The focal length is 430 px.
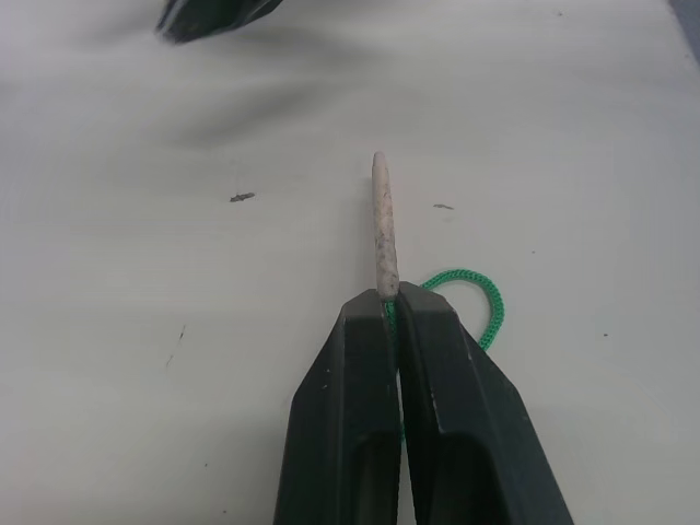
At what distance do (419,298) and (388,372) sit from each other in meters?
0.023

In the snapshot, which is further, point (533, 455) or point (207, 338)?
point (207, 338)

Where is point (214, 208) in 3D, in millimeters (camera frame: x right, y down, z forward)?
(-42, -16, 133)

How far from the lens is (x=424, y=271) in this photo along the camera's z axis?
0.118 metres

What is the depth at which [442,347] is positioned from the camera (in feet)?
0.223

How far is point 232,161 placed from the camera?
5.65 inches

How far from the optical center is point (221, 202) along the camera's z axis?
5.29 inches

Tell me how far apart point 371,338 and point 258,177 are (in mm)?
86

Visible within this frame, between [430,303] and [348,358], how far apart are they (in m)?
0.022

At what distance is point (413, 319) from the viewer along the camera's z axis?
2.92 inches

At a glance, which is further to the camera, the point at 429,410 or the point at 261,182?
the point at 261,182

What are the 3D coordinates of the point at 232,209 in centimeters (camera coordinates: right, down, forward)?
(-3.6, -1.6, 13.3)

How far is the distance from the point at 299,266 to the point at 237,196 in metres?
0.034

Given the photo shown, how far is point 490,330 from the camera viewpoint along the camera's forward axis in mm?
108

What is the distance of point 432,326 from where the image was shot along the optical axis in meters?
0.072

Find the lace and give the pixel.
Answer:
(381, 225)

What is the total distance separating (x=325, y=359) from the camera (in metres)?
0.071
